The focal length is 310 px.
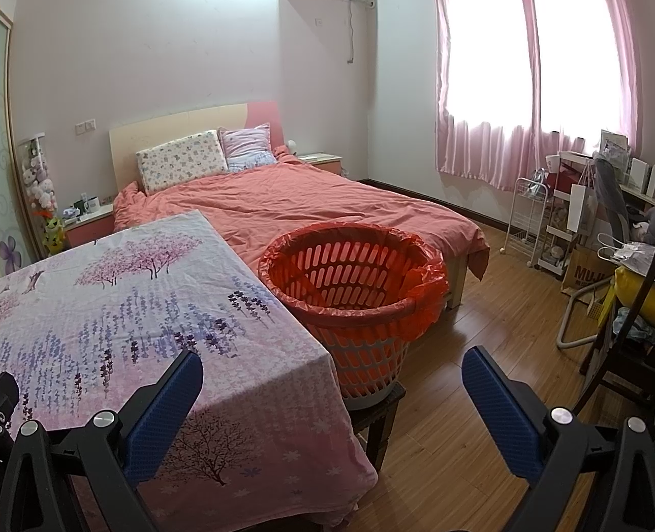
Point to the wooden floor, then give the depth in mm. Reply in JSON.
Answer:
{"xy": [462, 419], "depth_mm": 929}

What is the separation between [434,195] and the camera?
2811mm

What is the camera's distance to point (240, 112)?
2333 millimetres

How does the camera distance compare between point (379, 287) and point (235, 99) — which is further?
point (235, 99)

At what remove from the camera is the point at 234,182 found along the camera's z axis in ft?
6.49

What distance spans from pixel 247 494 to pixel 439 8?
317.4cm

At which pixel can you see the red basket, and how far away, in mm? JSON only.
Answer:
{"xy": [360, 298], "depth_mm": 639}

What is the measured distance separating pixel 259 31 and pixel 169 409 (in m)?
3.01

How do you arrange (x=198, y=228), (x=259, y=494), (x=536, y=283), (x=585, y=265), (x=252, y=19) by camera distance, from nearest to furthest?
1. (x=259, y=494)
2. (x=198, y=228)
3. (x=585, y=265)
4. (x=536, y=283)
5. (x=252, y=19)

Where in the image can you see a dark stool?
[380, 414]

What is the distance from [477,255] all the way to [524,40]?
1.79 metres

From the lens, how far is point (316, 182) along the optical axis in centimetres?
190.1

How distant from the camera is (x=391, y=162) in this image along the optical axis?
3.12 m

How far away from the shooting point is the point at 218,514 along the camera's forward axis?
0.28 m

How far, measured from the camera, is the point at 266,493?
1.019 ft

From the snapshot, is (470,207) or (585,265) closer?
(585,265)

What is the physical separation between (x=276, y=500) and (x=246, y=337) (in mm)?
239

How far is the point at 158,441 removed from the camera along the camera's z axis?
0.07 metres

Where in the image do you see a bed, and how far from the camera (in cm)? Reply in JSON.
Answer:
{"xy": [314, 206], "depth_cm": 148.4}

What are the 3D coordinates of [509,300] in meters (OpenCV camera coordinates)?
(0.998, 0.190, 1.509)

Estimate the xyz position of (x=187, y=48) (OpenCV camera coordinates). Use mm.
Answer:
(-1148, -1750, 1893)
